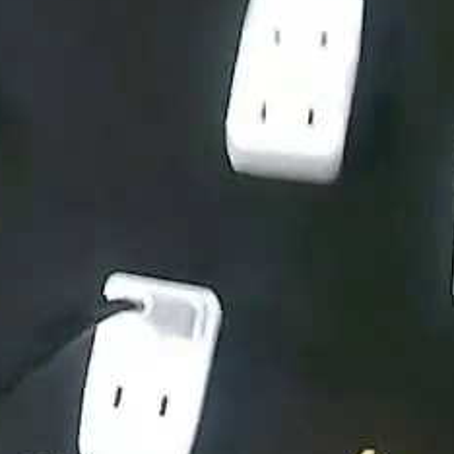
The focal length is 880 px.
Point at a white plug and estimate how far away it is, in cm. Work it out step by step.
Position in the image: (291, 90)
Endpoints: (238, 58), (356, 77)
Apparent size = sqrt((356 - 238)^2 + (77 - 58)^2) = 120 px
Real size: about 2.8 cm
Depth = focal length * real size / apparent size = 880 * 2.8 / 120 = 20.5 cm
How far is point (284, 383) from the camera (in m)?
0.23
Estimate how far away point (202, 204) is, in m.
0.23
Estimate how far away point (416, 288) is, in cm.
22.5
